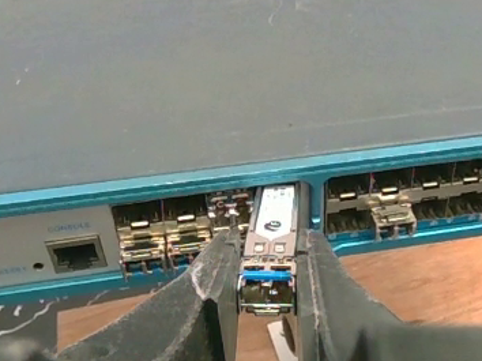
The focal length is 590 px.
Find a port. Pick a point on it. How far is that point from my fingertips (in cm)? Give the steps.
Where the fingertips would meet: at (267, 243), depth ≈ 14.9 cm
Port: at (75, 252), depth ≈ 18.4 cm
Ahead = object depth − fingertip depth = 18.4 − 14.9 = 3.5 cm
Right of the fingertips ≈ -6.2 cm
Down from the fingertips ≈ 0.7 cm
Distance = √(ahead² + right² + down²) = √(3.5² + (-6.2)² + 0.7²) = 7.2 cm
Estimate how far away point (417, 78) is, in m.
0.22
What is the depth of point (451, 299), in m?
0.53
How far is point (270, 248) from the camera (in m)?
0.14
